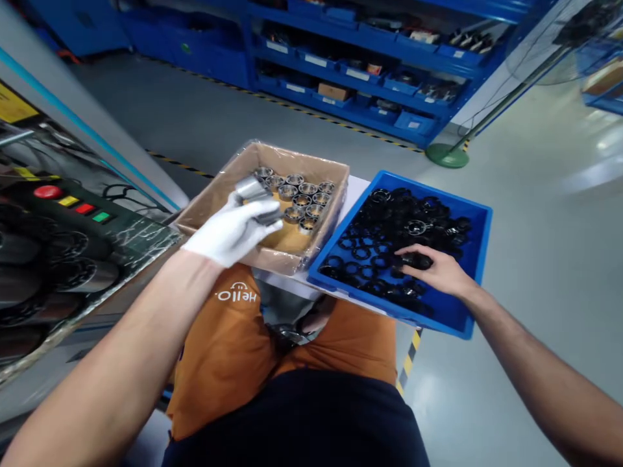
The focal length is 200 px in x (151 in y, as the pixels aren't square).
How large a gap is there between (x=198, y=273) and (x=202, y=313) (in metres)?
0.231

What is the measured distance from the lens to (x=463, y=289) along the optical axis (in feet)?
1.101

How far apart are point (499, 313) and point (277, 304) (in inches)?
39.48

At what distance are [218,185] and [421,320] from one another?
52.2cm

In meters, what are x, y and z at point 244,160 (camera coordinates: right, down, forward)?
(-0.163, -0.233, 0.490)

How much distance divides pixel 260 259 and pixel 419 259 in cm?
31.5

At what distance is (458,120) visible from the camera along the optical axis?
1840 millimetres

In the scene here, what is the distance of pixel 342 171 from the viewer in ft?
1.660

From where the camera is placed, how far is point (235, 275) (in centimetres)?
44.4

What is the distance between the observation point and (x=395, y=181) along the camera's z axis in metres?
0.522

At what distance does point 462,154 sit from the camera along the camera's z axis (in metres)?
2.006

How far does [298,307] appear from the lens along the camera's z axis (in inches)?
44.21

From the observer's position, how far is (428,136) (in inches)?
73.72

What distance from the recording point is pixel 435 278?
0.354 metres

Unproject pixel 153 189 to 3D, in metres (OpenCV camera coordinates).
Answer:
(-0.338, -0.123, 0.434)

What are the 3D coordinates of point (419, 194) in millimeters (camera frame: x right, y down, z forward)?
(276, -133, 520)

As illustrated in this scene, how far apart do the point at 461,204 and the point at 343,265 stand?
35.9 cm

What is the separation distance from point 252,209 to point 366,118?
7.314 ft

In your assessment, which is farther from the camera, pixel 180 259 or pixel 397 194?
pixel 397 194
